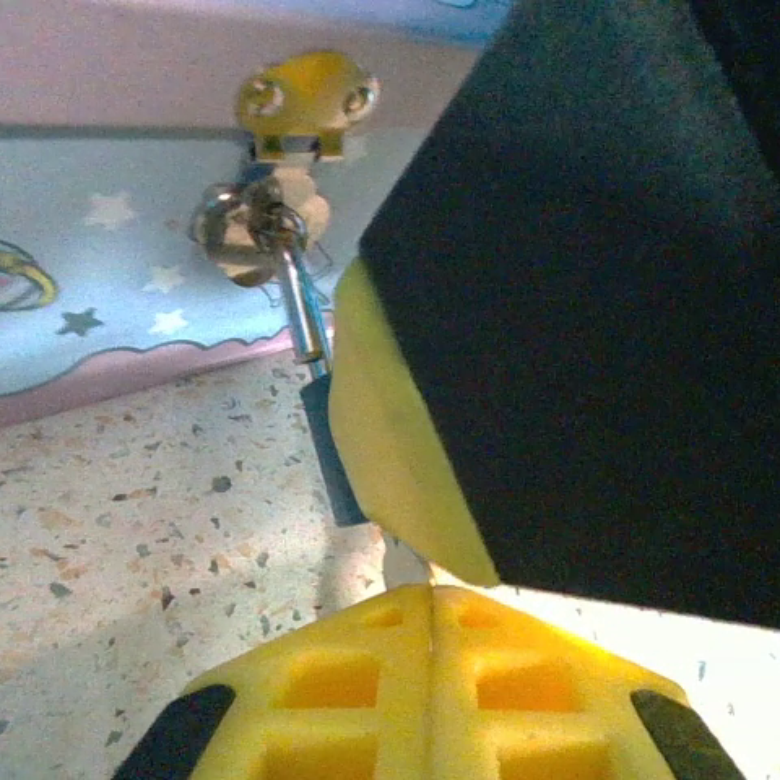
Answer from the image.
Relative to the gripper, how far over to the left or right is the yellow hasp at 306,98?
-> Left: 1.7 centimetres.
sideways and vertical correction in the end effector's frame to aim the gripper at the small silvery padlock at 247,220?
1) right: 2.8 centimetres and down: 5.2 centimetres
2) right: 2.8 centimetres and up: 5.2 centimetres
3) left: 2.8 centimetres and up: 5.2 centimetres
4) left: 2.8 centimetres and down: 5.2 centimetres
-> 3) left: 2.8 centimetres and up: 5.2 centimetres
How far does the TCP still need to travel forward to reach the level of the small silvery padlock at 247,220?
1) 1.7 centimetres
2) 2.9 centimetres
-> 2) 2.9 centimetres
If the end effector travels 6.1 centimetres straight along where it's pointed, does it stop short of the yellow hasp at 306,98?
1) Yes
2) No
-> 2) No
